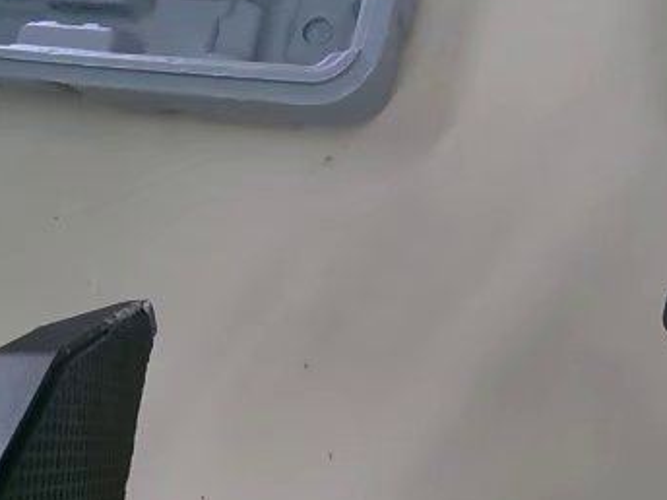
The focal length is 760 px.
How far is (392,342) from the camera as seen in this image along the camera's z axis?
0.170 meters

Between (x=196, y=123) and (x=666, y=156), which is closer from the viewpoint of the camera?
(x=666, y=156)

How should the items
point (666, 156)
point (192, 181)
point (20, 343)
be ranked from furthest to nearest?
point (192, 181) > point (666, 156) > point (20, 343)

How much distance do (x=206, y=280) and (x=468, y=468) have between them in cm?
7.6

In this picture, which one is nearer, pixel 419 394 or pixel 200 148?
pixel 419 394

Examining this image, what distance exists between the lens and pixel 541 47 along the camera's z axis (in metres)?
0.177

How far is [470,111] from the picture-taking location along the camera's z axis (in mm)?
178

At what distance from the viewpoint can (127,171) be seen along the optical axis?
0.202 meters

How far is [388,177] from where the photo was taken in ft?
0.592

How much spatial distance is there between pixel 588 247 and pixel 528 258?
0.013m

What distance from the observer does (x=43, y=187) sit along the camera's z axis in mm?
207

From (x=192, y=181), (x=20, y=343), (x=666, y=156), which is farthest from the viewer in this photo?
(x=192, y=181)

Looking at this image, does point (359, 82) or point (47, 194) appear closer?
point (359, 82)

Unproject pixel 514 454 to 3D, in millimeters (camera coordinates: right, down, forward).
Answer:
(37, 42, 156)

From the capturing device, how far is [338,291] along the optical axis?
177 mm

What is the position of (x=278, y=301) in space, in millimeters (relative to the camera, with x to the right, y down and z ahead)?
(-13, 12, 180)

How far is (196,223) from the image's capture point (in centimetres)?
19.1

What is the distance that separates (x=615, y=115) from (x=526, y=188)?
0.084ft

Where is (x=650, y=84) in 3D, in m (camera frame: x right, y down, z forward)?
(0.071, -0.037, 0.168)

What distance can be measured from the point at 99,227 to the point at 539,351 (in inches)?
4.51

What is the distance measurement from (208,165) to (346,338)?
58 millimetres

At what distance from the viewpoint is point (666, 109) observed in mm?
166

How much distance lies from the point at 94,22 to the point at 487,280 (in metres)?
0.129
